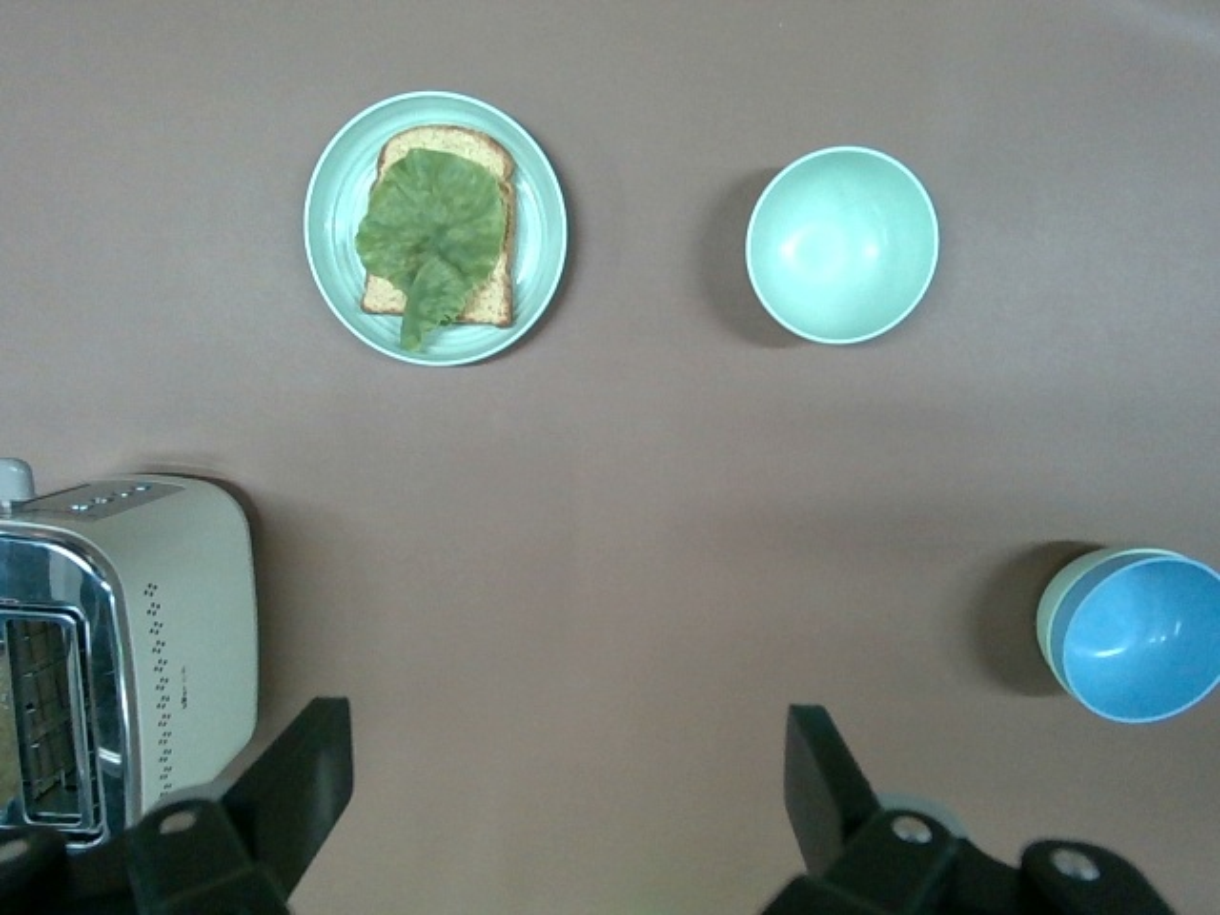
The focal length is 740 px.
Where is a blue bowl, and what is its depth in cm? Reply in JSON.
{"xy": [1146, 641], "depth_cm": 59.0}
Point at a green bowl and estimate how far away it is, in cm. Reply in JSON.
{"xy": [1051, 605], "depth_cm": 57.2}
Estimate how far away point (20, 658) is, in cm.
46.5
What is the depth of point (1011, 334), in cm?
57.7
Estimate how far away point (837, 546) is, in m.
0.610
